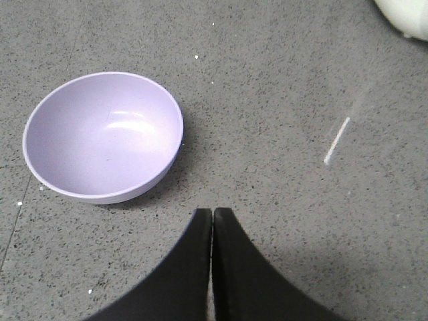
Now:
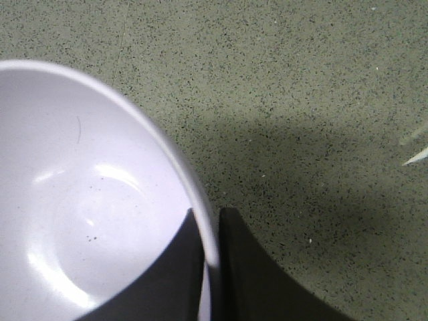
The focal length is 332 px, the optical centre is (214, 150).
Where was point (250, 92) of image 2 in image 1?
[188, 48]
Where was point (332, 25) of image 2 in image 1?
[244, 10]
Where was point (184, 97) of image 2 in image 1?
[136, 52]
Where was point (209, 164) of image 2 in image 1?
hidden
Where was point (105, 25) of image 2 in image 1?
[69, 10]
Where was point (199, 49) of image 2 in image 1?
[147, 23]
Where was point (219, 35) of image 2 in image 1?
[162, 16]
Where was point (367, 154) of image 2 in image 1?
[278, 81]
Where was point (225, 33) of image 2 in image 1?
[167, 15]
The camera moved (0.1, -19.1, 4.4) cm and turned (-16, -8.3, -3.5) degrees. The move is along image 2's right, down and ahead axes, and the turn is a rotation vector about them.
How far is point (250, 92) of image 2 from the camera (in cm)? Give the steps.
Match in image 1: (188, 48)
Lens distortion: small
With the camera's turn undone = (188, 48) rotated by (16, 8.3, 3.5) degrees = (247, -67)
Shift in y = -67 − 92 = -159 px
Pixels from centre = -67 − 150 = -217 px
Depth = (focal length × move down − pixels from centre × move ahead) ÷ shift = (332 × (-19.1) − (-217) × 4.4) ÷ (-159) = (-6341.2 − (-954.8)) ÷ (-159) = -5386.4 ÷ (-159) = 33.9 cm
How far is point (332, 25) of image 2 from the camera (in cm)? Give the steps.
Match in image 1: (244, 10)
Lens distortion: small
With the camera's turn undone = (244, 10) rotated by (16, 8.3, 3.5) degrees = (318, -120)
Shift in y = -120 − 25 = -145 px
Pixels from centre = -120 − 150 = -270 px
Depth = (focal length × move down − pixels from centre × move ahead) ÷ shift = (332 × (-19.1) − (-270) × 4.4) ÷ (-145) = (-6341.2 − (-1188)) ÷ (-145) = -5153.2 ÷ (-145) = 35.5 cm
